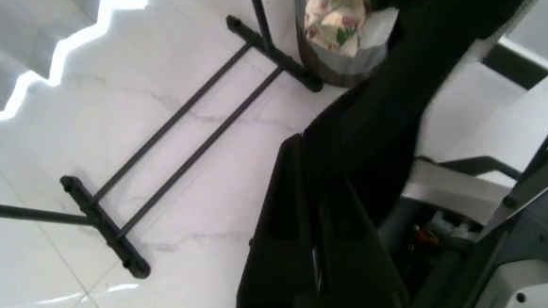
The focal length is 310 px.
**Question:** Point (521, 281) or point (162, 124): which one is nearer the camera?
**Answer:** point (521, 281)

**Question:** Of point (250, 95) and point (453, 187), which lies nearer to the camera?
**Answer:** point (453, 187)

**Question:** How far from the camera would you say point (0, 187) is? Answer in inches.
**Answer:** approximately 37.7 in

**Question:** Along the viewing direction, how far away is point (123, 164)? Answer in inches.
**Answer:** approximately 37.0 in

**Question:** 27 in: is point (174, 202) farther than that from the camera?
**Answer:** yes

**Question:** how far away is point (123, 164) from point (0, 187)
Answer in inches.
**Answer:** approximately 15.7 in

